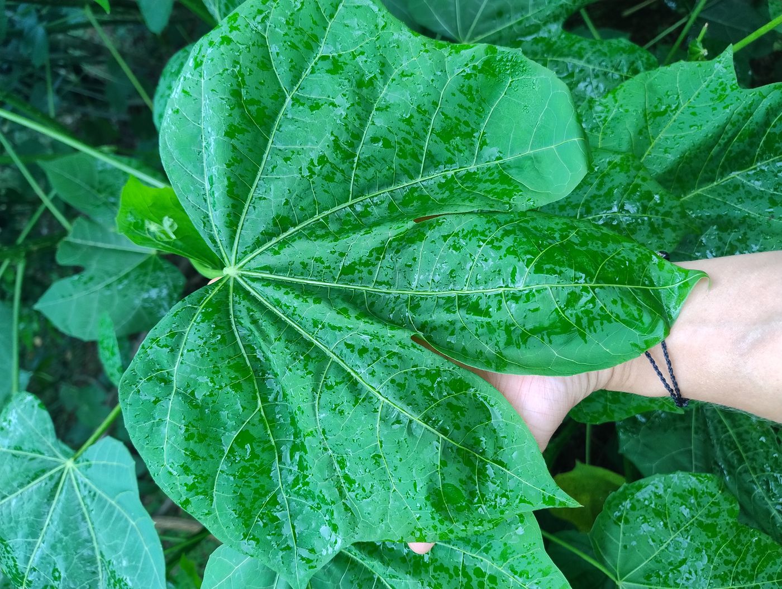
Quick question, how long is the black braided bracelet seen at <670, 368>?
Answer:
2.6 inches
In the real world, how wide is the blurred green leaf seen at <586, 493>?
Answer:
1.3 inches
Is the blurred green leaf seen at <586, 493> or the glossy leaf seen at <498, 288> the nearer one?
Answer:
the glossy leaf
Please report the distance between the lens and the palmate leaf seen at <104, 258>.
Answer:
16.8 inches
